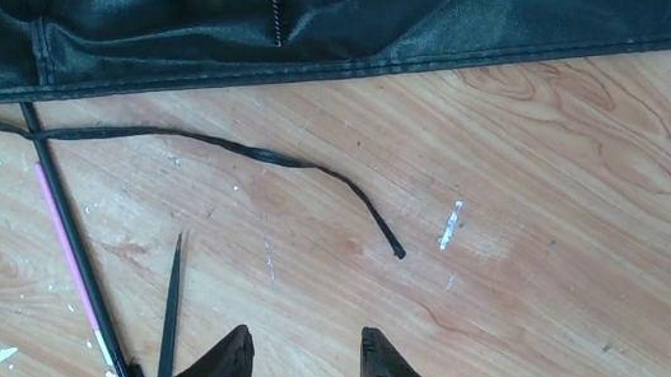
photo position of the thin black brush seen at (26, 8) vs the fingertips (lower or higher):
higher
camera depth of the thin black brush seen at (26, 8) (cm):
23.3
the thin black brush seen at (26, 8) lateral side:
left
